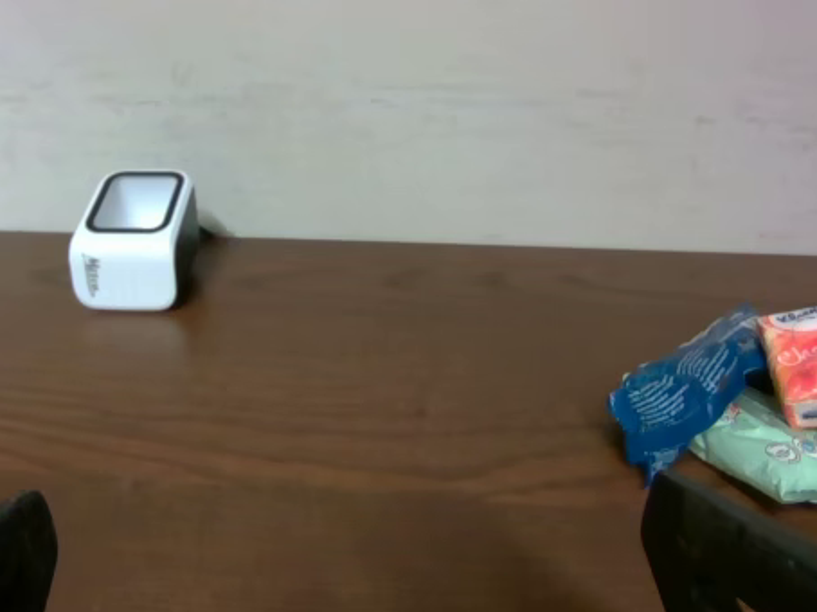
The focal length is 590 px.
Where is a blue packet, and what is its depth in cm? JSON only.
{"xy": [675, 395], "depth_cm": 31.7}
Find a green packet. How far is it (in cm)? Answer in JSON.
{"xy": [803, 465], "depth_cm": 29.7}
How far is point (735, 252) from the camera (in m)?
0.588
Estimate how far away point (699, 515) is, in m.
0.081
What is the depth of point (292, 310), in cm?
49.0
